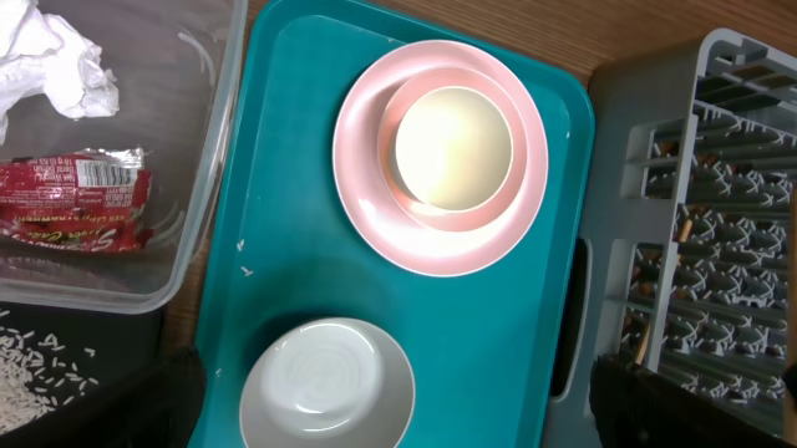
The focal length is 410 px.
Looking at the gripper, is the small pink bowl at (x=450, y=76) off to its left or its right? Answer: For the small pink bowl at (x=450, y=76), it's right.
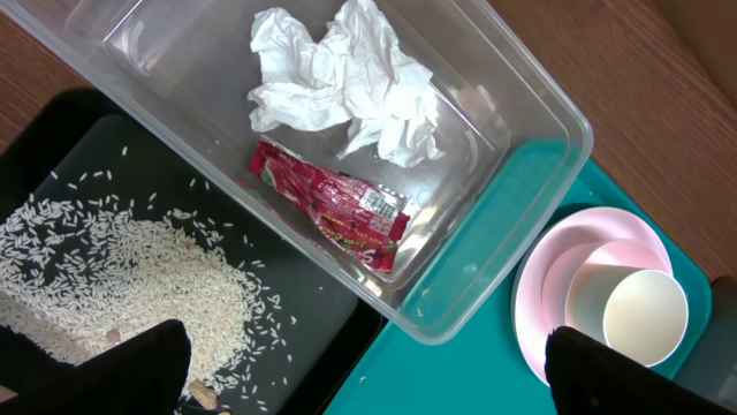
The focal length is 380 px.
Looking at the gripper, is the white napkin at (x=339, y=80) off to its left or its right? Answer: For the white napkin at (x=339, y=80), it's left.
